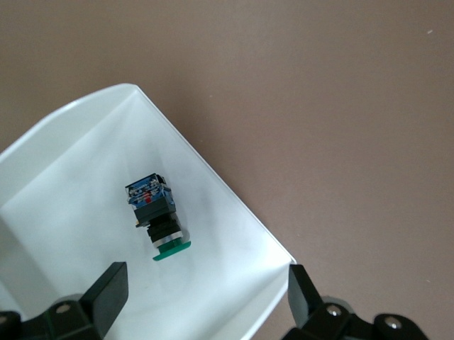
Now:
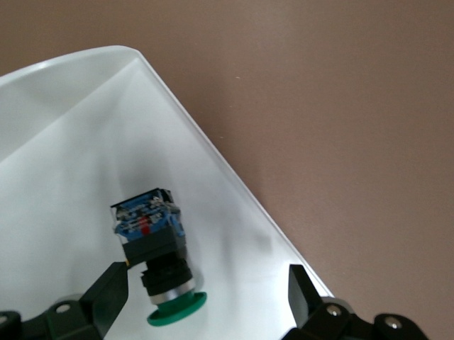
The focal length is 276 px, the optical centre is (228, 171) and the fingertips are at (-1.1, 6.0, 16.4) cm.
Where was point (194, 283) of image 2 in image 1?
[182, 234]
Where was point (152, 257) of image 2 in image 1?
[153, 217]
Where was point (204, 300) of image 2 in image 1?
[189, 244]
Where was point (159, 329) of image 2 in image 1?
[159, 262]
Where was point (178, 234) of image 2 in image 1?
[169, 203]
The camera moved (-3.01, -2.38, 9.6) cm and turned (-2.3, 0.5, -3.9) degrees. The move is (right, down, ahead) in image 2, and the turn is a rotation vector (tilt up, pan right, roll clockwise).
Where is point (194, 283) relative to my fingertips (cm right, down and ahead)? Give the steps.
Same point in image 1: (182, 234)
Lens distortion: small
Corrected for the turn = (182, 234) rotated by (2.3, -0.5, 3.9) degrees = (176, 219)
Disparity in y = 219 - 283 = -64 px
Pixels from centre = 219 - 171 = 48 px
Depth = (focal length * move down - pixels from centre * move ahead) / disparity = (276 * (-2.38) - 48 * 9.6) / (-64) = (-656.88 - 460.8) / (-64) = -1117.68 / (-64) = 17.5 cm
Right of the camera = (x - centre x) * depth / focal length = (194 - 228) * 17.5 / 276 = -2.2 cm
Down from the camera = (y - centre y) * depth / focal length = (283 - 171) * 17.5 / 276 = 7.1 cm
From the fingertips = (right, down, depth) - fingertips = (-2.2, 7.1, 17.5) - (-1.1, 6.0, 16.4) = (-1.1, 1.1, 1.1) cm
Between the fingers? maybe
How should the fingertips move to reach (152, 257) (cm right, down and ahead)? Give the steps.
Same point in image 1: (153, 217)
Lens distortion: small
Corrected for the turn = (153, 217) rotated by (2.3, -0.5, 3.9) degrees = (148, 201)
Disparity in y = 201 - 257 = -56 px
Pixels from centre = 201 - 171 = 30 px
Depth = (focal length * move down - pixels from centre * move ahead) / disparity = (276 * (-2.38) - 30 * 9.6) / (-56) = (-656.88 - 288) / (-56) = -944.88 / (-56) = 16.9 cm
Right of the camera = (x - centre x) * depth / focal length = (152 - 228) * 16.9 / 276 = -4.7 cm
Down from the camera = (y - centre y) * depth / focal length = (257 - 171) * 16.9 / 276 = 5.3 cm
From the fingertips = (right, down, depth) - fingertips = (-4.7, 5.3, 16.9) - (-1.1, 6.0, 16.4) = (-3.6, -0.7, 0.5) cm
Between the fingers? maybe
